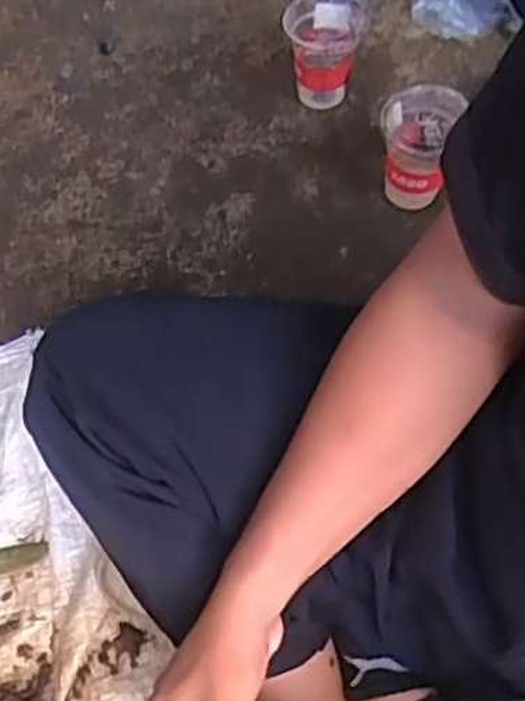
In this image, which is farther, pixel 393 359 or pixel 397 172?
pixel 397 172

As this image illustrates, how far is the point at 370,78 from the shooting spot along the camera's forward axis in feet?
3.449

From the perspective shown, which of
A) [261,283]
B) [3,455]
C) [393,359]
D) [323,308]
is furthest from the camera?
[261,283]

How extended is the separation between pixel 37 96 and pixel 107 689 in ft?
2.336

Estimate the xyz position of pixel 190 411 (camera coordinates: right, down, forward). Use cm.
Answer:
(-4.7, 4.0, 53.5)

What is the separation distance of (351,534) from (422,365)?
0.401ft

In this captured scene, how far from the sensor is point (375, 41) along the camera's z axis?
42.46 inches

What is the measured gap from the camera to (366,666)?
585mm

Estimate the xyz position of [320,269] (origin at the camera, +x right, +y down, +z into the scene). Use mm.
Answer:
(62, -88, 904)

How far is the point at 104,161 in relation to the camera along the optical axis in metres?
0.983

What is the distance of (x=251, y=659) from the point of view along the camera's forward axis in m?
0.507

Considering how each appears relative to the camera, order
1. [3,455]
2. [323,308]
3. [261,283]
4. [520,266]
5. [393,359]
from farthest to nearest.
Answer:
1. [261,283]
2. [3,455]
3. [323,308]
4. [393,359]
5. [520,266]

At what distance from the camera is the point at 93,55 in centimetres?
107.2

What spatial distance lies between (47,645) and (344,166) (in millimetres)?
605

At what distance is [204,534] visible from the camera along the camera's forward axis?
53.5cm

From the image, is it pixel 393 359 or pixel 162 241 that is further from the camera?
pixel 162 241

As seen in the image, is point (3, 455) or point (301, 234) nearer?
point (3, 455)

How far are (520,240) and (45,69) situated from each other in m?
0.837

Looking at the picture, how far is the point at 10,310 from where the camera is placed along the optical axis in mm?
888

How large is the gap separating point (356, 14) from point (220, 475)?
0.619 metres

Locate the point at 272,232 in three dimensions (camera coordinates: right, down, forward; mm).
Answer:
(11, -131, 927)

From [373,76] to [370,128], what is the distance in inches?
4.30

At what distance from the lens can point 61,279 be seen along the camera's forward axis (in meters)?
0.905
